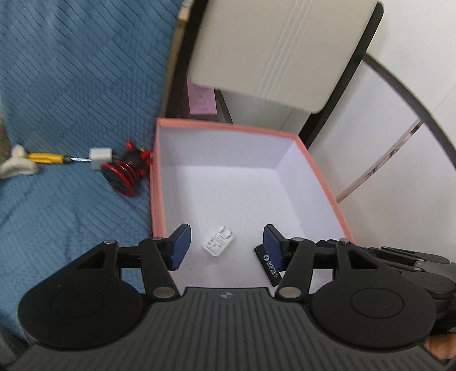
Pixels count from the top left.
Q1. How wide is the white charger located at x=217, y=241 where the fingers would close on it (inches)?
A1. Approximately 1.1 in.

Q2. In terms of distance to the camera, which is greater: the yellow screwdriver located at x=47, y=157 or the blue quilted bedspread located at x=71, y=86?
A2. The yellow screwdriver is further away.

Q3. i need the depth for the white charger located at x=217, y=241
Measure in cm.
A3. The camera is 31.2 cm from the white charger located at x=217, y=241.

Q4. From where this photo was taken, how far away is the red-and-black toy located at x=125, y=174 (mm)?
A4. It's roughly 330 mm from the lens.

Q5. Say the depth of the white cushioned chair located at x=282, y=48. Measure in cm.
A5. Its depth is about 30.8 cm.

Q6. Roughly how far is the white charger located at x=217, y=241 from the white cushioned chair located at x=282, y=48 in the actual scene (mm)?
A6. That's roughly 334 mm.

